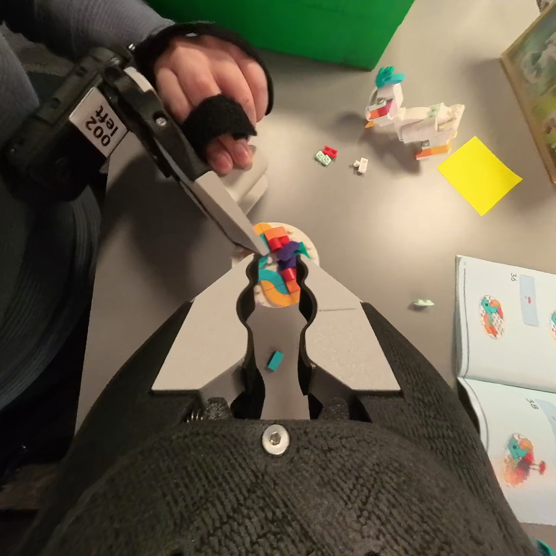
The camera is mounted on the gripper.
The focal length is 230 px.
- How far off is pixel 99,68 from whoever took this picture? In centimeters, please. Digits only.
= 16.4
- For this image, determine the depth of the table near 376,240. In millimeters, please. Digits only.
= 251
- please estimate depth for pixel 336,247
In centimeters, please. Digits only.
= 24.4
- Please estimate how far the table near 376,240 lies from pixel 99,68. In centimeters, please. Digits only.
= 26.9
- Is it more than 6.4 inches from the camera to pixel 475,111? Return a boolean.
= True
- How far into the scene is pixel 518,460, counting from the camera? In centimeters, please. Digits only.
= 19.8
